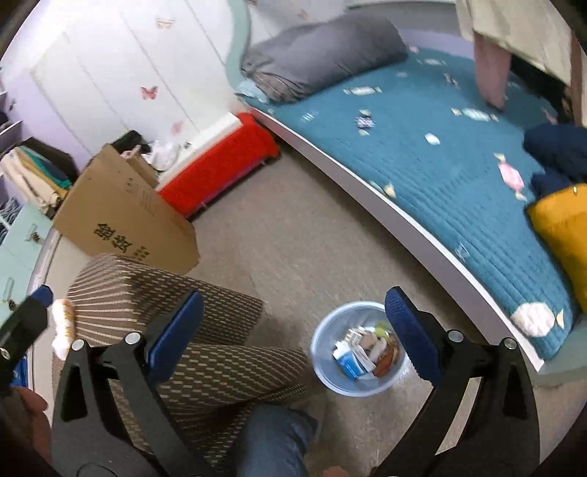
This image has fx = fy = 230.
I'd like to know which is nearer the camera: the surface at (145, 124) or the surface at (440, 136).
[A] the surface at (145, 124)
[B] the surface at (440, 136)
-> [B]
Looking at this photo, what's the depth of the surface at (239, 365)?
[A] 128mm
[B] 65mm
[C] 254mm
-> [C]
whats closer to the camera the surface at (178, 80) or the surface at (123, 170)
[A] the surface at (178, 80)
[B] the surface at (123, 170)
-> [B]
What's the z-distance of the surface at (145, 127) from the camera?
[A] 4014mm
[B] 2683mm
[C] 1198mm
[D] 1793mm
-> [C]
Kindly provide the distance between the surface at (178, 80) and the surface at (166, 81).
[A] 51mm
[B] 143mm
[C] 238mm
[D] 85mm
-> [D]
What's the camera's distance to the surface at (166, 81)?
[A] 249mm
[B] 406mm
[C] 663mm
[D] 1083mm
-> [D]
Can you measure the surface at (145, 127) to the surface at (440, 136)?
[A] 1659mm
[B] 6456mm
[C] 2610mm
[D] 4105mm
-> [A]
